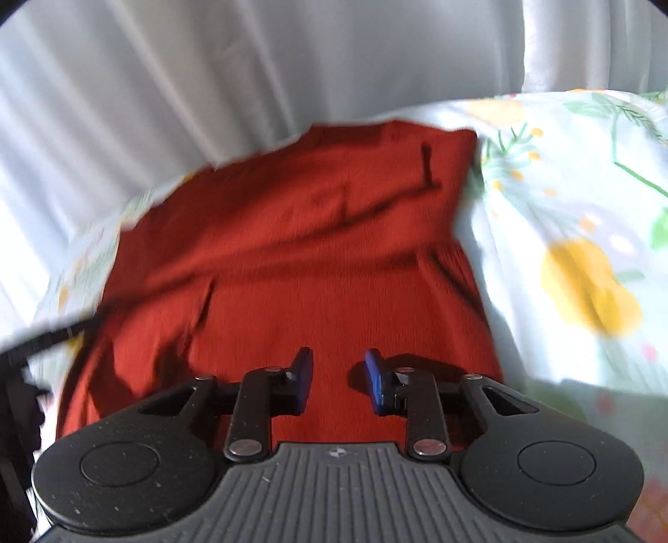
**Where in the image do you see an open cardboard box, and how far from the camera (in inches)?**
not in view

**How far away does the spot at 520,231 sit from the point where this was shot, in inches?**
about 7.3 inches

